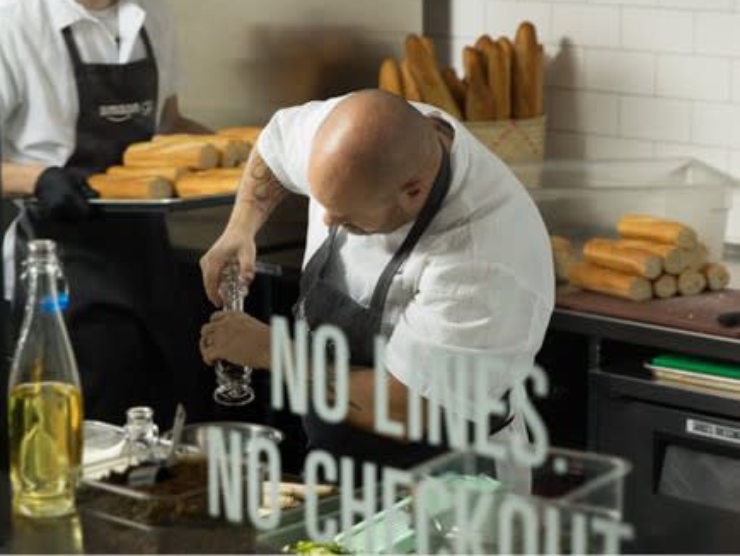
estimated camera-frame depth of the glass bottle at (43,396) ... 3.6 m
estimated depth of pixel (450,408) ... 3.2 m
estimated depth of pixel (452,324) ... 3.2 m
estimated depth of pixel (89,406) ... 3.6 m
